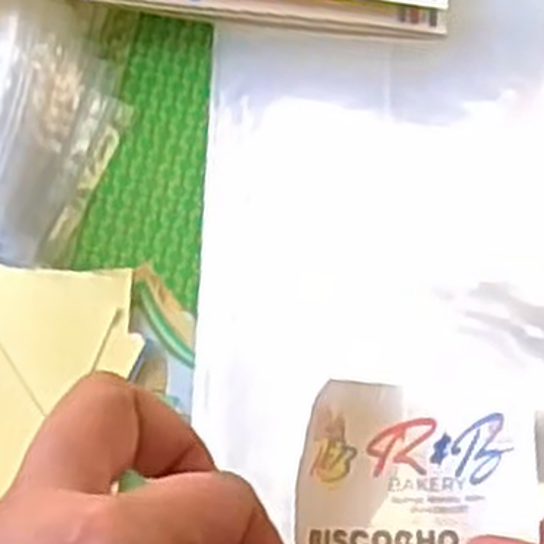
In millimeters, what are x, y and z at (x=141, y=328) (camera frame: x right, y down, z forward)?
(-39, 17, 338)

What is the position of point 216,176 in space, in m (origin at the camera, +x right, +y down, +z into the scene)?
(-0.017, -0.028, 0.340)

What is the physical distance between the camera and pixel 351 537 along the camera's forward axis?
283 mm

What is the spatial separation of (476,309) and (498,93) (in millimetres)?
73

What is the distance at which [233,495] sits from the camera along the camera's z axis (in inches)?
9.75

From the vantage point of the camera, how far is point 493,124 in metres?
0.35

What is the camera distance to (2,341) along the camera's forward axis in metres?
0.33

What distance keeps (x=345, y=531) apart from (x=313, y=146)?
0.12 metres

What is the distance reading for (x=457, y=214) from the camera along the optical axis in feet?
1.11

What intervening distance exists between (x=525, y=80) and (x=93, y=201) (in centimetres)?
13.7

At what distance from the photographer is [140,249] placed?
349mm

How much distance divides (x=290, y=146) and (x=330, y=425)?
0.319 feet

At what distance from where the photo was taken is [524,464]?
28.0cm

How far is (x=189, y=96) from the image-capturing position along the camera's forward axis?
0.37 meters

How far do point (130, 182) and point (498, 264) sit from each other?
116 mm

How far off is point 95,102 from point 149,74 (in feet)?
0.07

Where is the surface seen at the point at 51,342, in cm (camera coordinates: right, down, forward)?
(-6.4, 2.1, 32.9)

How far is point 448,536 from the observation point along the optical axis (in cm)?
28.2
